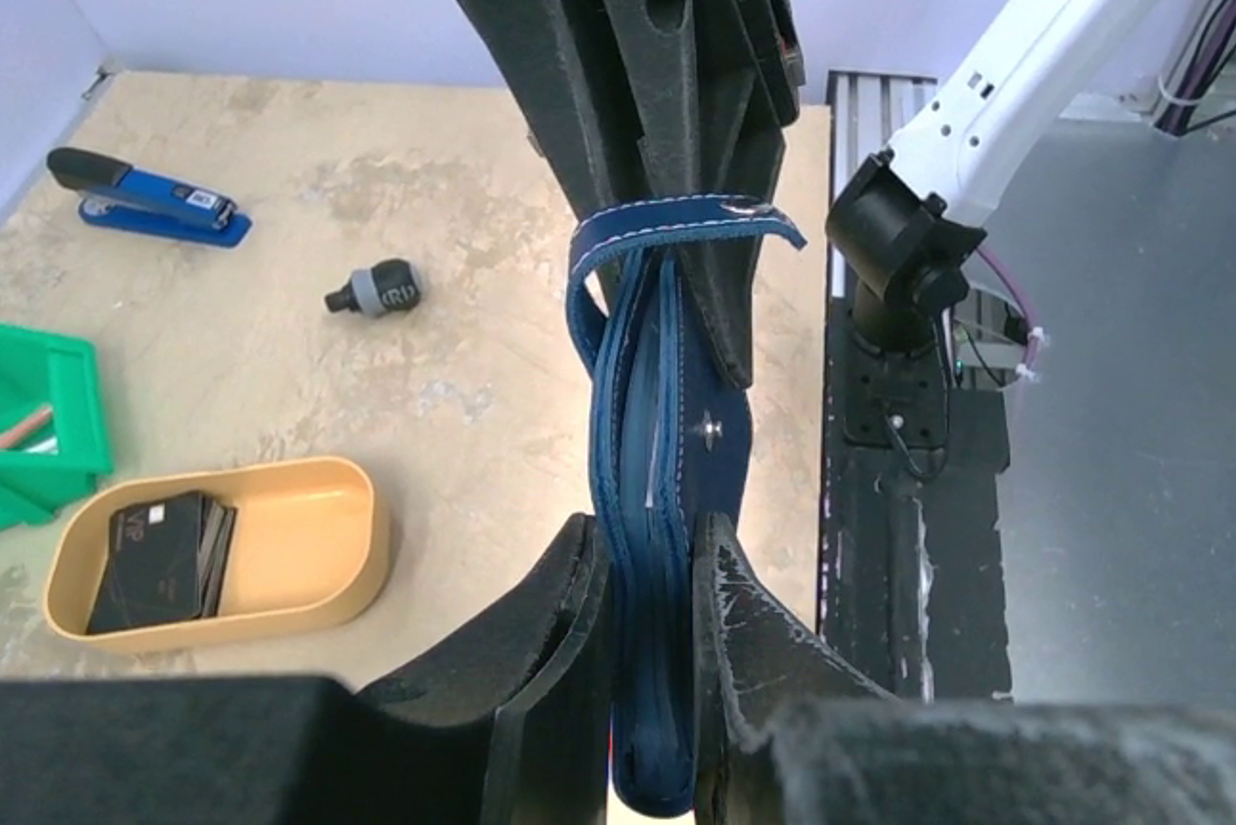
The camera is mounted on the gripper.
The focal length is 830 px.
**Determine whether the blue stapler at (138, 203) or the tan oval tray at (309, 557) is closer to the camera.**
The tan oval tray.

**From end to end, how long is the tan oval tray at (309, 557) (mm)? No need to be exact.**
197 millimeters.

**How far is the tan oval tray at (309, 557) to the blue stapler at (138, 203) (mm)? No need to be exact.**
358 millimeters.

